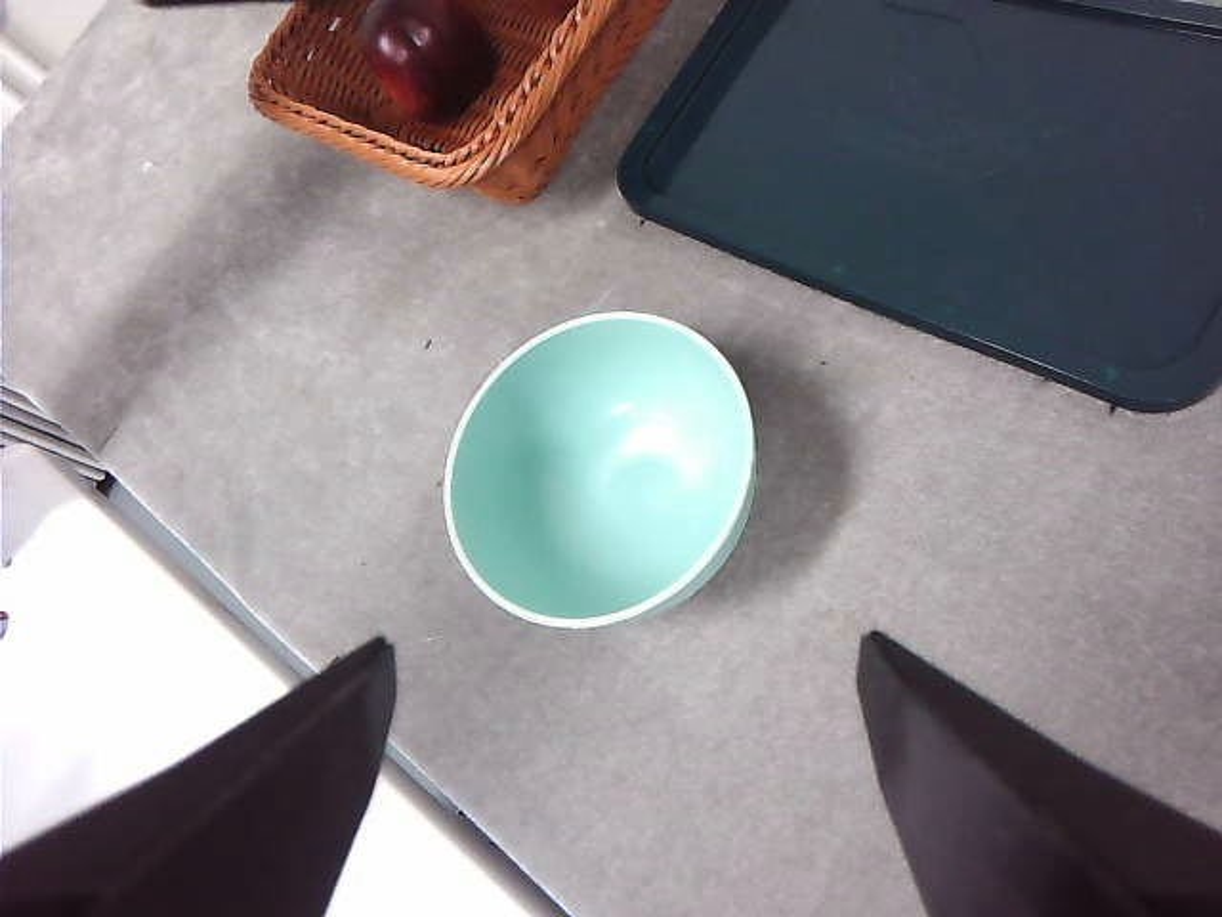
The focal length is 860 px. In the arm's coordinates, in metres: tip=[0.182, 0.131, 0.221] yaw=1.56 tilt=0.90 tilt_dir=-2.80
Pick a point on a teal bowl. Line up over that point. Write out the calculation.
Teal bowl: at (600, 469)
Going straight down, the gripper lands at: (861, 787)
Gap right in the image ≈ -0.091 m
Gap up in the image ≈ 0.126 m
Image right, in the arm's axes = (cos(yaw), sin(yaw)) = (cos(1.56), sin(1.56)) = (0.011, 1.000)
Image up, in the arm's axes = (-sin(yaw), cos(yaw)) = (-1.000, 0.011)
Move = gap right · image right + gap up · image up = -0.091 · (0.011, 1.000) + 0.126 · (-1.000, 0.011) = (-0.127, -0.090) m
New position = tip + move = (0.182, 0.131) + (-0.127, -0.090) = (0.055, 0.041) m
Distance to move = √((-0.127)² + (-0.090)²) = 0.156 m
Lined up already (within 0.02 m)? 0.156 ≥ 0.02, so no
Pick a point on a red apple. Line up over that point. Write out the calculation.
Red apple: at (430, 52)
Going straight down, the gripper lands at: (861, 787)
Gap right in the image ≈ -0.166 m
Gap up in the image ≈ 0.350 m
Image right, in the arm's axes = (cos(yaw), sin(yaw)) = (cos(1.56), sin(1.56)) = (0.011, 1.000)
Image up, in the arm's axes = (-sin(yaw), cos(yaw)) = (-1.000, 0.011)
Move = gap right · image right + gap up · image up = -0.166 · (0.011, 1.000) + 0.350 · (-1.000, 0.011) = (-0.352, -0.162) m
New position = tip + move = (0.182, 0.131) + (-0.352, -0.162) = (-0.170, -0.031) m
Distance to move = √((-0.352)² + (-0.162)²) = 0.387 m
Lined up already (within 0.02 m)? 0.387 ≥ 0.02, so no
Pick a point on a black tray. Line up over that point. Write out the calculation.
Black tray: at (990, 172)
Going straight down, the gripper lands at: (861, 787)
Gap right in the image ≈ 0.079 m
Gap up in the image ≈ 0.227 m
Image right, in the arm's axes = (cos(yaw), sin(yaw)) = (cos(1.56), sin(1.56)) = (0.011, 1.000)
Image up, in the arm's axes = (-sin(yaw), cos(yaw)) = (-1.000, 0.011)
Move = gap right · image right + gap up · image up = 0.079 · (0.011, 1.000) + 0.227 · (-1.000, 0.011) = (-0.226, 0.081) m
New position = tip + move = (0.182, 0.131) + (-0.226, 0.081) = (-0.044, 0.212) m
Distance to move = √((-0.226)² + 0.081²) = 0.240 m
Lined up already (within 0.02 m)? 0.240 ≥ 0.02, so no
